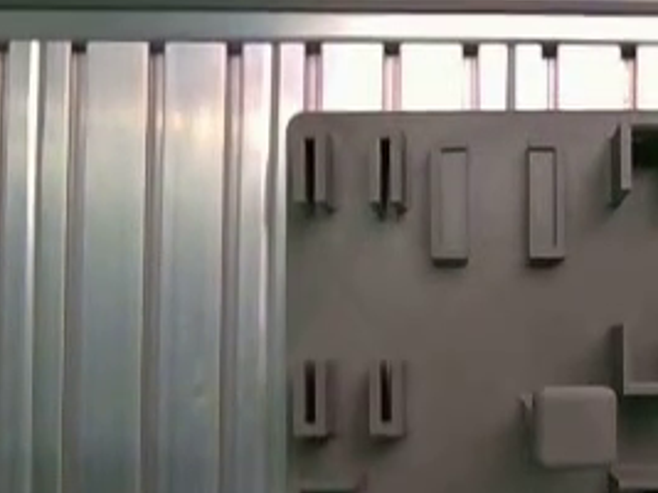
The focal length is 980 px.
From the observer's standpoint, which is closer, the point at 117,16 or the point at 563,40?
the point at 563,40

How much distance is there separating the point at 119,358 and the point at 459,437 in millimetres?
176

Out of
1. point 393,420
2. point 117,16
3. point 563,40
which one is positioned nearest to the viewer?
point 393,420

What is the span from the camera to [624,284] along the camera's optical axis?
0.46 m

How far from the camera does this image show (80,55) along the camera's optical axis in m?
0.54

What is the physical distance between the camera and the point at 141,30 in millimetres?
531

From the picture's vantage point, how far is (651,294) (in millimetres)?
458

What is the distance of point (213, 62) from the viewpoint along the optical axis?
52.2 centimetres

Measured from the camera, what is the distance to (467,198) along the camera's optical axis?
0.47 meters

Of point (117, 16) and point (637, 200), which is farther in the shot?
point (117, 16)

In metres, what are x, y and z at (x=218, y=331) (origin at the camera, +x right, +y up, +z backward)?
(-0.054, -0.043, -0.505)

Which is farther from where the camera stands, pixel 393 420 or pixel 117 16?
pixel 117 16

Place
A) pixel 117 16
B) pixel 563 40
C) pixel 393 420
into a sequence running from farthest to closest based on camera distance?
pixel 117 16 → pixel 563 40 → pixel 393 420

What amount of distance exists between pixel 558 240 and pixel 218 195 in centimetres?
17.3

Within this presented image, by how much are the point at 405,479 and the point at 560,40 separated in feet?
0.76

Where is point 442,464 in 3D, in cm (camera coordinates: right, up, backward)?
(5.4, -10.6, -46.5)

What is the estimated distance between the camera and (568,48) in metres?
0.49

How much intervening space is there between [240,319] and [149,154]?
0.313ft

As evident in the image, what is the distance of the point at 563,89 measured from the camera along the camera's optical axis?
0.49 meters

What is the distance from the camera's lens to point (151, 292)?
0.51 m

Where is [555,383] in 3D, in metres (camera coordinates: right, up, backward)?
(0.109, -0.066, -0.461)

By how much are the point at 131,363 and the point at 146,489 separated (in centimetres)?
6.4

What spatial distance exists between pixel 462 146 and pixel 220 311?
5.75 inches
